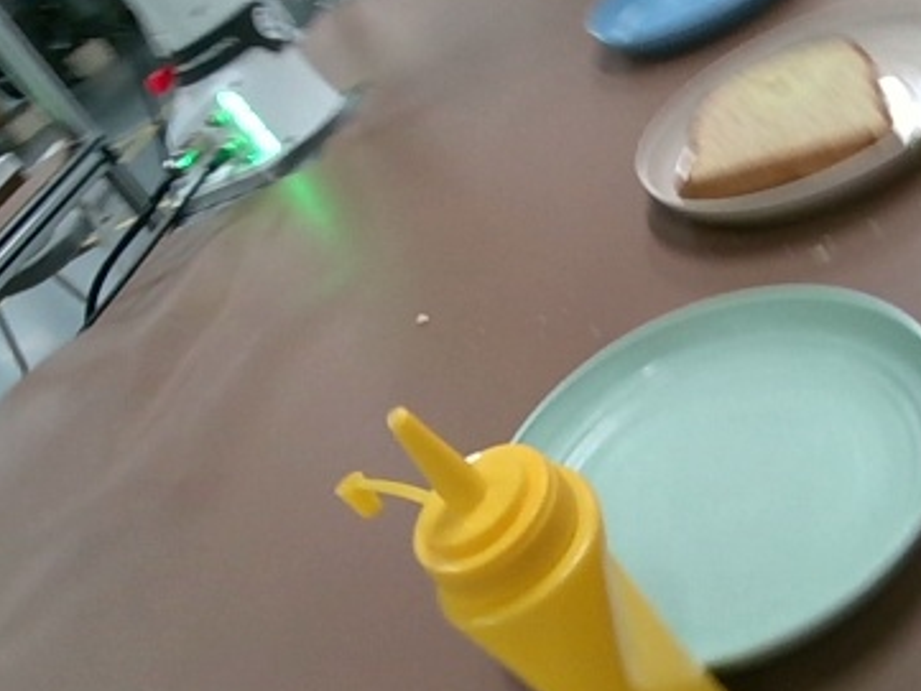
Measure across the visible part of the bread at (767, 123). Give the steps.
True size ≈ 10.7 cm
Edges: (687, 152), (877, 84)
Size in pixels = sqrt((877 - 687)^2 + (152 - 84)^2) = 202 px
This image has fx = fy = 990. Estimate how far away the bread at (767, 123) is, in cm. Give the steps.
Depth = focal length * true size / size in pixels = 990 * 10.7 / 202 = 52.4 cm
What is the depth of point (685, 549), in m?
0.38
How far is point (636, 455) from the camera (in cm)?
43.7
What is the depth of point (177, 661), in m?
0.50
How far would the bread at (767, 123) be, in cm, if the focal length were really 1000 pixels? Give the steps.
Depth = focal length * true size / size in pixels = 1000 * 10.7 / 202 = 53.0 cm
